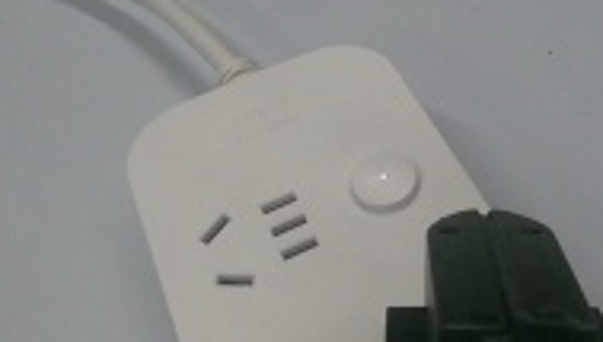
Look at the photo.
Of the two, the point at (595, 91) and the point at (78, 33), the farther is the point at (78, 33).
Of the point at (419, 59) and the point at (295, 282), nearest the camera position is the point at (295, 282).
Out of the point at (330, 228) and the point at (27, 43), closest to the camera is the point at (330, 228).
The image puts the point at (78, 171) at a depth of eight inches.
The direct distance between the point at (419, 59) and the point at (295, 282) works out to four inches.
